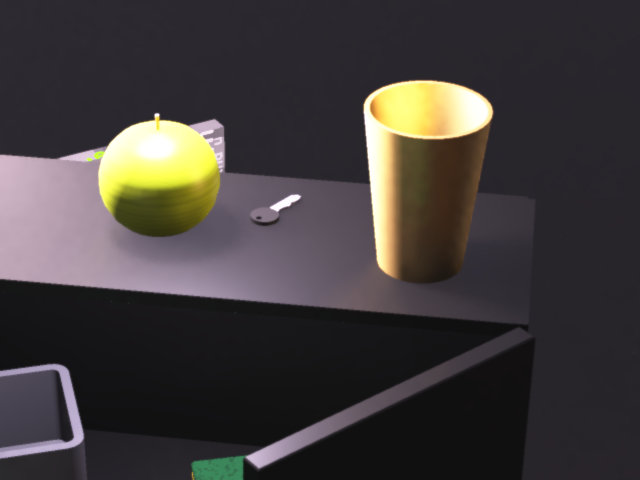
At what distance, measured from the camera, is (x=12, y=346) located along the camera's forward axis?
1.252 meters

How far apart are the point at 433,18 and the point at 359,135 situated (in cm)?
83.0

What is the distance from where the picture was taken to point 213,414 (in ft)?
4.130

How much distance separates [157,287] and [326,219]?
0.440 ft

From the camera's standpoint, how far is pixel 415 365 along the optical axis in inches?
47.68

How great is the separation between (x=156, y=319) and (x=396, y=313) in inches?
10.61

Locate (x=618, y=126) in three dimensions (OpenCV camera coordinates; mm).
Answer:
(820, -312, 4619)

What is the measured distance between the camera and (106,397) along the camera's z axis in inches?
49.78

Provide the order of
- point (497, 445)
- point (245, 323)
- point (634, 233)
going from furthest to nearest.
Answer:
point (634, 233), point (245, 323), point (497, 445)

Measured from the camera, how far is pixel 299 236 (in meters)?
1.084

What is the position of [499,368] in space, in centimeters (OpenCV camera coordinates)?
(10.5, 7.5, 98.0)

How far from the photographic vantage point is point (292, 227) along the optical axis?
1093mm

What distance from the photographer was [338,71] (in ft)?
16.054

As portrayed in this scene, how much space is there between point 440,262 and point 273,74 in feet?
12.720

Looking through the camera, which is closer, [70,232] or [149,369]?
[70,232]

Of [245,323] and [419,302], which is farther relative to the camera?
[245,323]

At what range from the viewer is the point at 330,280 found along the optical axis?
3.409ft

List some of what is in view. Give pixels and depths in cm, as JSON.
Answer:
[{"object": "key", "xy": [272, 212], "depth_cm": 110.3}]
